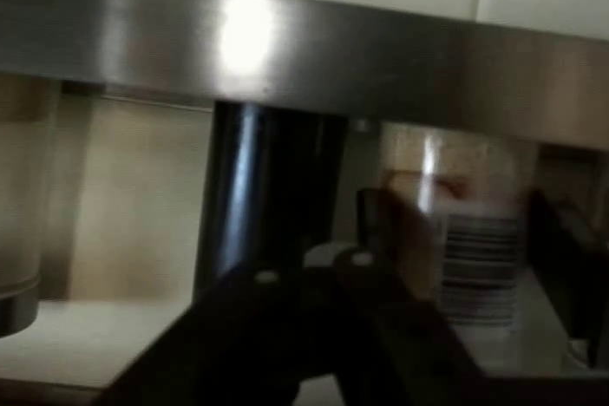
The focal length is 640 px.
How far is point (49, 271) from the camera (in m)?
0.22
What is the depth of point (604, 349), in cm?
11.5
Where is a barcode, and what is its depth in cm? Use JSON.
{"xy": [477, 293], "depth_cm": 16.0}
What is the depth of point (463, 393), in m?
0.08
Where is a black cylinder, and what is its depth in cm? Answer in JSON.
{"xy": [277, 146], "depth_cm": 17.6}
